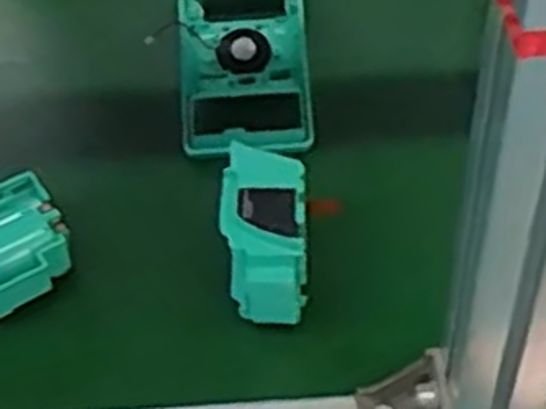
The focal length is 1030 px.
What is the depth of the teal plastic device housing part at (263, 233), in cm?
54.4
